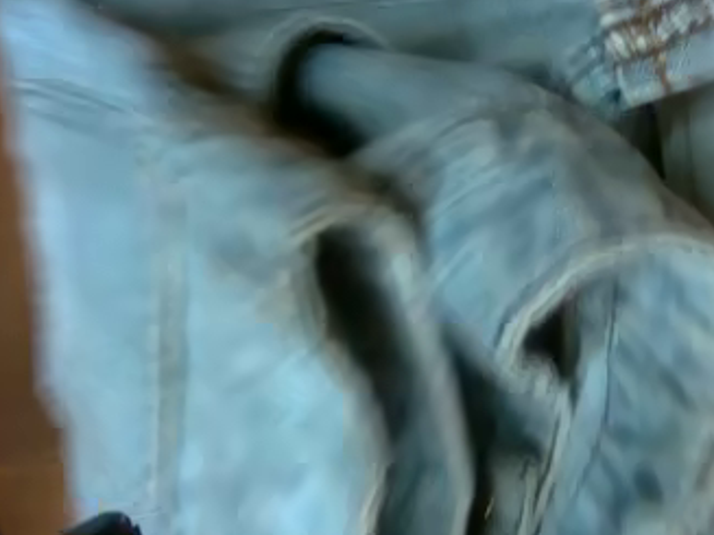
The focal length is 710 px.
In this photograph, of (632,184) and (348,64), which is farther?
(348,64)

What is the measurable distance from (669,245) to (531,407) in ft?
0.161

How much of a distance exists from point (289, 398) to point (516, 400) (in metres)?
0.051

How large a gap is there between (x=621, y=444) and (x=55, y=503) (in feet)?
1.358

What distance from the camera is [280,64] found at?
0.188 meters

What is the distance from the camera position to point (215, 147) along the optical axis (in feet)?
0.554

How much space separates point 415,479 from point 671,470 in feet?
0.186

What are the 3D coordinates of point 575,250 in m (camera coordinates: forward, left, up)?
(0.124, -0.040, 0.003)

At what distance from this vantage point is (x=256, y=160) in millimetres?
161

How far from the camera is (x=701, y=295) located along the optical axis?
12.5 cm

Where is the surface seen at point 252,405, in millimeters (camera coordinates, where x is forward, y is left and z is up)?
(172, 24, -32)

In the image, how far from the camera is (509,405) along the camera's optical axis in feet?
0.504

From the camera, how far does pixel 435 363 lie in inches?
5.88

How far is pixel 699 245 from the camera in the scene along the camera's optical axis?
12.0cm

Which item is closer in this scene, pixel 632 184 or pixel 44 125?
pixel 632 184

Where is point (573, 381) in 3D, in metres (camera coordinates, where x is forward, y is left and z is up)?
(0.149, -0.047, -0.025)

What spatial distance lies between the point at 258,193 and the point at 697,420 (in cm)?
10.3

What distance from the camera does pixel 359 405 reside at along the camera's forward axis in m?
0.151

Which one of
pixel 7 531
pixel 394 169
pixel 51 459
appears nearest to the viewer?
pixel 394 169

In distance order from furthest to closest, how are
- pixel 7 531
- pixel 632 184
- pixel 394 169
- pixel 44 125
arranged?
pixel 7 531, pixel 44 125, pixel 394 169, pixel 632 184

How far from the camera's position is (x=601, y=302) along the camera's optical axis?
141mm
